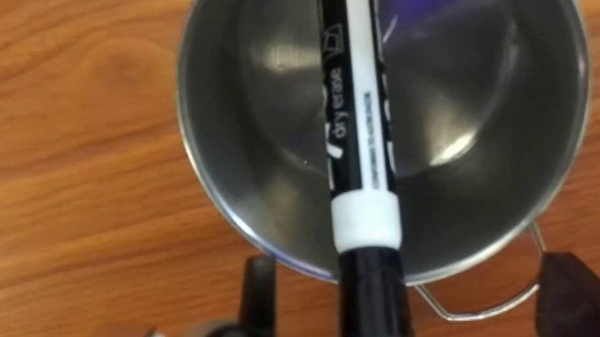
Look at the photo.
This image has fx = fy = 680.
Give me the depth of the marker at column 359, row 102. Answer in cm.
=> 18.5 cm.
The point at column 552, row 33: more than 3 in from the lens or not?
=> Yes.
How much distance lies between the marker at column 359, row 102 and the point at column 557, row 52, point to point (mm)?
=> 51 mm.
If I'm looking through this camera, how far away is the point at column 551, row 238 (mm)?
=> 247 mm.
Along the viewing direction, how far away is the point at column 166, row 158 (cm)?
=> 24.9 cm.
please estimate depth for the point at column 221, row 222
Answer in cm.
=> 25.5 cm.
